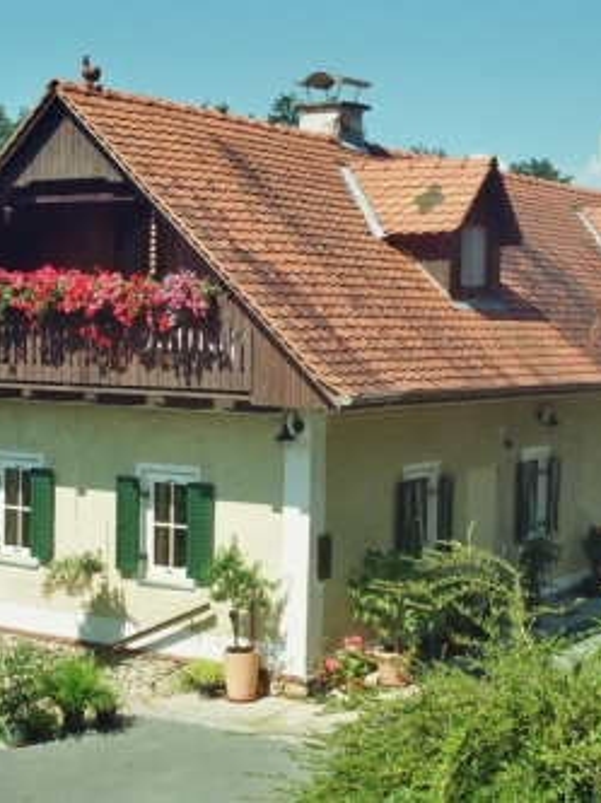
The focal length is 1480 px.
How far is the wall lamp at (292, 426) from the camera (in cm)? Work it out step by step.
Edge pixels: (289, 409), (289, 442)
Real size ~ 33.3 cm
Apparent size = 442 - 409 = 33 px
Depth = focal length * real size / apparent size = 1480 * 33.3 / 33 = 1493.5 cm
